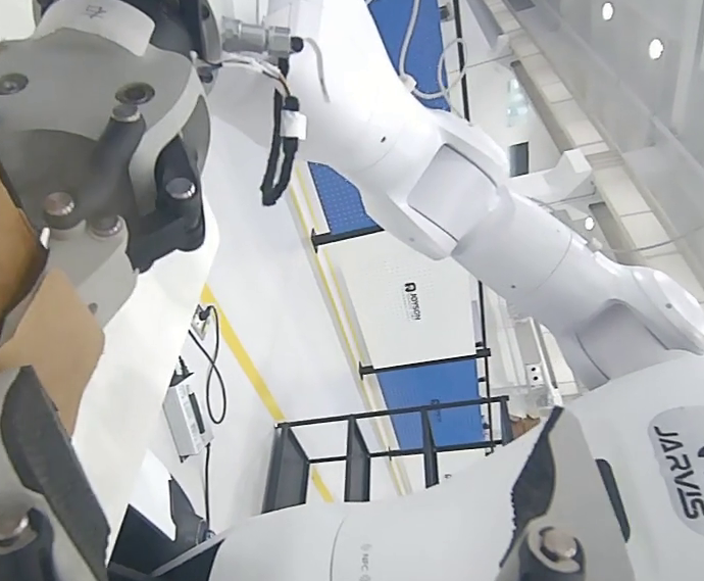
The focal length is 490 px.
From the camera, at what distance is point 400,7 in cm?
280.9

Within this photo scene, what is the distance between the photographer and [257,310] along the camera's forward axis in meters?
2.430

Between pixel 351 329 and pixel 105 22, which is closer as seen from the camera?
pixel 105 22

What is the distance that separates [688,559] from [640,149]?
227.51 inches

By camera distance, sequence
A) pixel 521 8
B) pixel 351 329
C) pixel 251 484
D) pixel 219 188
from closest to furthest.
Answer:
pixel 251 484 → pixel 219 188 → pixel 351 329 → pixel 521 8

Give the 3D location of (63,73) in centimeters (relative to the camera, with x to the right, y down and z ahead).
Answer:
(-8.8, -6.7, 15.2)

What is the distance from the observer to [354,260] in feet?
12.427

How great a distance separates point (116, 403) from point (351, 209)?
3.144m

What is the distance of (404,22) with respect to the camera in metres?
2.850

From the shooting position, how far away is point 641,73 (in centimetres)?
518.5

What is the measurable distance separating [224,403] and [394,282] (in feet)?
7.275

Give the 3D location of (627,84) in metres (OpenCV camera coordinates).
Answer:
(2.704, -2.000, 5.414)

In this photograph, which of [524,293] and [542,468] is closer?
[542,468]

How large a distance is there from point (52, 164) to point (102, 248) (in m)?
0.035

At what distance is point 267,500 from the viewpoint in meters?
2.021

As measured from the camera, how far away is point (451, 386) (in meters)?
4.196

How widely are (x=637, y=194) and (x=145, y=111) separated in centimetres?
583.8

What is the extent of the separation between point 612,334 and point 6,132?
0.524 m

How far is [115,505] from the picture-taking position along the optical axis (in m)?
0.398

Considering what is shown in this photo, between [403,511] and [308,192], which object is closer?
[403,511]

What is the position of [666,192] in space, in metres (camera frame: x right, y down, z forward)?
(2.881, -0.880, 4.924)

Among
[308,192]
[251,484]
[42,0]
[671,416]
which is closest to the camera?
[42,0]

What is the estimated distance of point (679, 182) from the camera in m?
4.788
